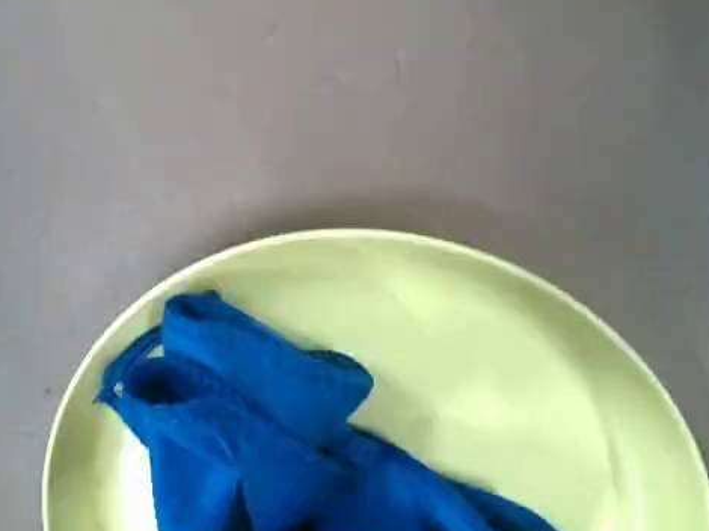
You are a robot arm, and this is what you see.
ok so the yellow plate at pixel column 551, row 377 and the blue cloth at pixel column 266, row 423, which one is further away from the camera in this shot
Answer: The yellow plate
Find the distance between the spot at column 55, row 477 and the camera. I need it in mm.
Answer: Around 170 mm
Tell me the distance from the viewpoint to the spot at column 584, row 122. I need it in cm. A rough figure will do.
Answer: Around 16 cm
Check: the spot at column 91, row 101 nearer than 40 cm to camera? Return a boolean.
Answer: True
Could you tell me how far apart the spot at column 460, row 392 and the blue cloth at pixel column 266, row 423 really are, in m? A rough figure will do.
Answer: Around 0.06 m
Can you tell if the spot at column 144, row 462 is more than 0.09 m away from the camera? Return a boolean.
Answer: True
